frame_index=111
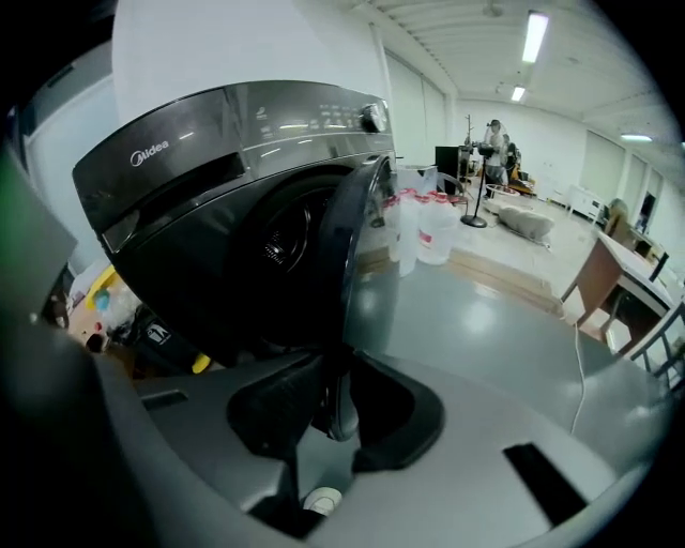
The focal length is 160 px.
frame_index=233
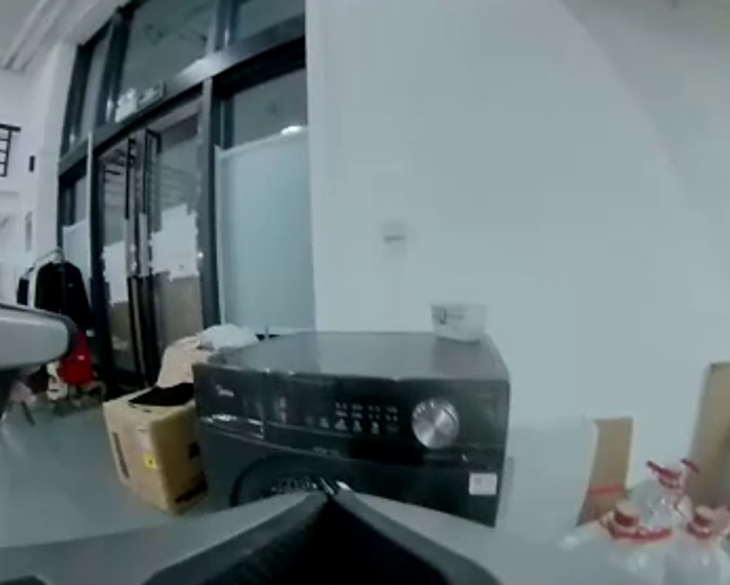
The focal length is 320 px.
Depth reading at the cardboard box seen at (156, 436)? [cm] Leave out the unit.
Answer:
106.5
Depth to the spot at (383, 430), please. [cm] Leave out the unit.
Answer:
43.6
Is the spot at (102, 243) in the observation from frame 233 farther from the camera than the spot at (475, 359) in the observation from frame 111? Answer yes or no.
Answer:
yes
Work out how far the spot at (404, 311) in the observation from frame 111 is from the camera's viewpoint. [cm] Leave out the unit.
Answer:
81.8
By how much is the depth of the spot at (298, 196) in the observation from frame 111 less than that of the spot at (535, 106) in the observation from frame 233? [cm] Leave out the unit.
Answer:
93.2
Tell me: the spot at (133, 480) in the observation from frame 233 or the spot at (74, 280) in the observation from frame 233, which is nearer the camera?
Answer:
spot at (133, 480) in the observation from frame 233
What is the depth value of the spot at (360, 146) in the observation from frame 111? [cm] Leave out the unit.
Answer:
28.4
